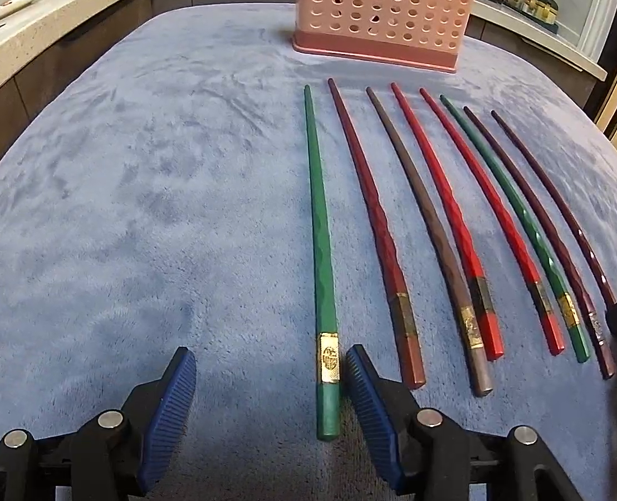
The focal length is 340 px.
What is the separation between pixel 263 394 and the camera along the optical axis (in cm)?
11.3

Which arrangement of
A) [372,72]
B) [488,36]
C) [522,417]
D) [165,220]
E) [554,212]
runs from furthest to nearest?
[488,36] > [372,72] > [554,212] > [165,220] > [522,417]

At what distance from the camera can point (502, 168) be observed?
218 mm

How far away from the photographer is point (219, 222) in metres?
0.158

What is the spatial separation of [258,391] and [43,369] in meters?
0.090

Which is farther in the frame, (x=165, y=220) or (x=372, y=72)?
(x=372, y=72)

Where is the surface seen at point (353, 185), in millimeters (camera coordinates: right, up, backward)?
(25, 36, -184)

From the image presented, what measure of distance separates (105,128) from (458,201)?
9.31 inches

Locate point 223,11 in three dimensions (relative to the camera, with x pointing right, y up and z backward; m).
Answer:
(-0.113, 0.355, -0.404)

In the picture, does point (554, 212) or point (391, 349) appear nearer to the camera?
point (391, 349)

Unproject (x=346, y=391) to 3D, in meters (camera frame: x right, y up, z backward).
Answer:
(0.015, -0.051, -0.117)

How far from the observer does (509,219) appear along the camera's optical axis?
0.178 metres

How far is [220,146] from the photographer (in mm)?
194

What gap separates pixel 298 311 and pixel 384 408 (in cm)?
6.1

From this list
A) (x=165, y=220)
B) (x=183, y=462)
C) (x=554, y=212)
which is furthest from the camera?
(x=554, y=212)

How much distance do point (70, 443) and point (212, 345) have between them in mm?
67

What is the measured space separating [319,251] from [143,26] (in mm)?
438

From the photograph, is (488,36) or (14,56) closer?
(14,56)

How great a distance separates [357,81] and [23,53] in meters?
0.339

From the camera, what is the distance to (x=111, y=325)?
0.119 metres

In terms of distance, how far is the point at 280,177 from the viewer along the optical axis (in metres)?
0.181

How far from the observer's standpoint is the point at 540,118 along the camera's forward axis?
29.7 centimetres

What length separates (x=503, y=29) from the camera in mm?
646
